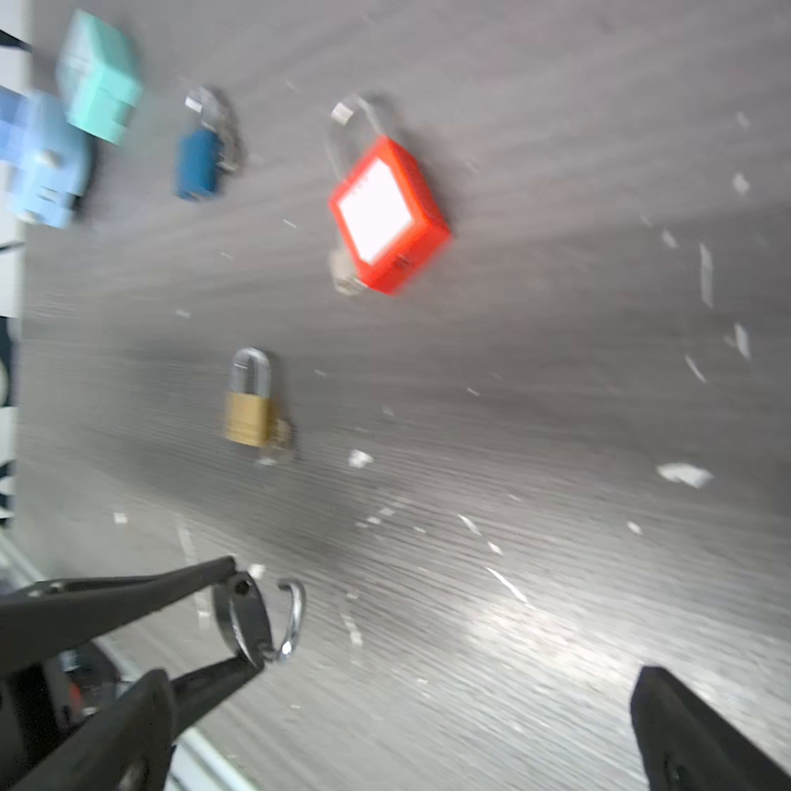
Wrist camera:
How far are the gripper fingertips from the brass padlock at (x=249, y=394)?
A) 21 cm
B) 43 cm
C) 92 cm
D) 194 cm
A
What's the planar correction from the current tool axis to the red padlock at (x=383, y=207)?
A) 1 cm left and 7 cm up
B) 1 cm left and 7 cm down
A
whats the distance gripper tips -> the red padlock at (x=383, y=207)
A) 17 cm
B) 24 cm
A
